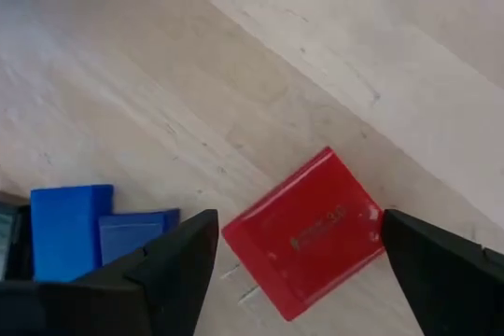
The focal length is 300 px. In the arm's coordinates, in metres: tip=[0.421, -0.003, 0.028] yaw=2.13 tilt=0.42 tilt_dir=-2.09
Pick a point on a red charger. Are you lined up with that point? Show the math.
Red charger: at (303, 231)
Going straight down, the gripper lands at: (300, 220)
Gap right in the picture ≈ 0.001 m
Gap up in the picture ≈ -0.004 m
Picture right, in the arm's axes = (cos(yaw), sin(yaw)) = (cos(2.13), sin(2.13)) = (-0.531, 0.848)
Picture up, in the arm's axes = (-sin(yaw), cos(yaw)) = (-0.848, -0.531)
Move = gap right × picture right + gap up × picture up = 0.001 × (-0.531, 0.848) + (-0.004) × (-0.848, -0.531) = (0.003, 0.003) m
Goal = tip + move = (0.421, -0.003) + (0.003, 0.003) = (0.424, 0.000) m
Length of the move = √(0.003² + 0.003²) = 0.004 m
Lined up (within 0.02 m)? 0.004 < 0.02, so yes
